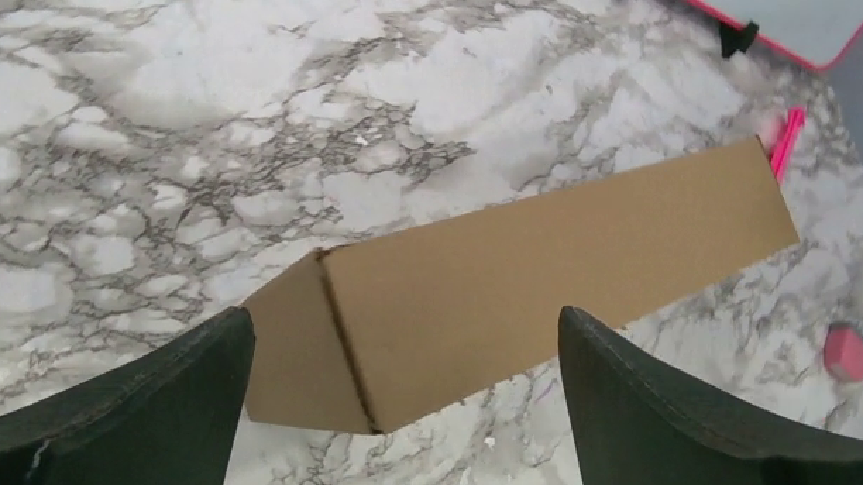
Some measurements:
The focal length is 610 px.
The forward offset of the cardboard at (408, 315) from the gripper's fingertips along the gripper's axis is 3.1 centimeters.
